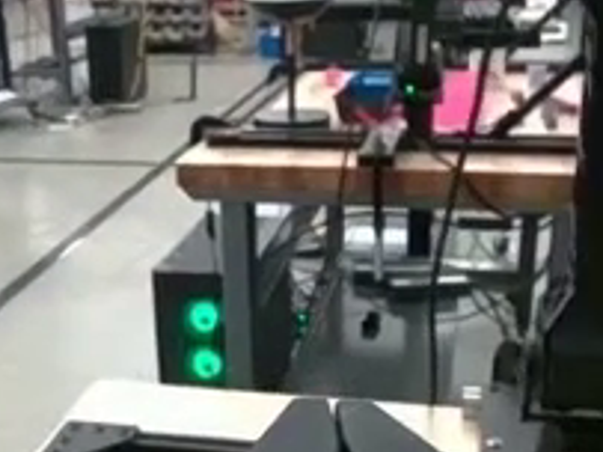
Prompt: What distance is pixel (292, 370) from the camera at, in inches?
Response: about 97.1 in

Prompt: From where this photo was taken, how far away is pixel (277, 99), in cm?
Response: about 209.6 cm

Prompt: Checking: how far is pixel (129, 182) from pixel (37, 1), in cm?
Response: about 164.4 cm

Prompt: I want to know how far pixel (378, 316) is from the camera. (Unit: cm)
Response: about 271.9 cm

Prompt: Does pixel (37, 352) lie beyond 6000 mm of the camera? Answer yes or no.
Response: no

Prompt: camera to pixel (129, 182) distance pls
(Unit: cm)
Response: about 460.6 cm

